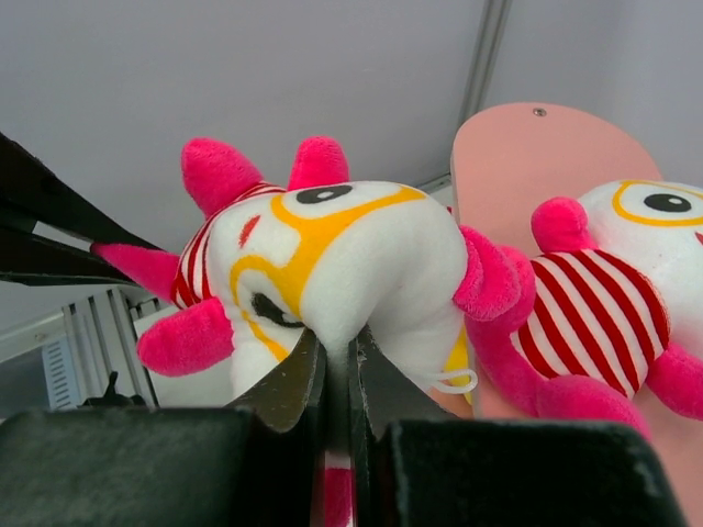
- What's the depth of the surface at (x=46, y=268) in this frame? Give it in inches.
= 7.1
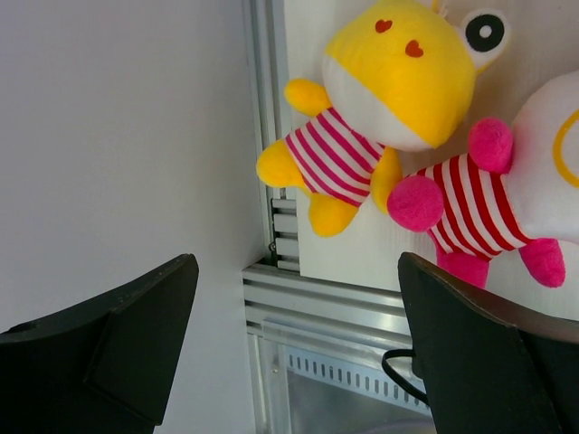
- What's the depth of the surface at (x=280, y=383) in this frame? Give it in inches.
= 18.1
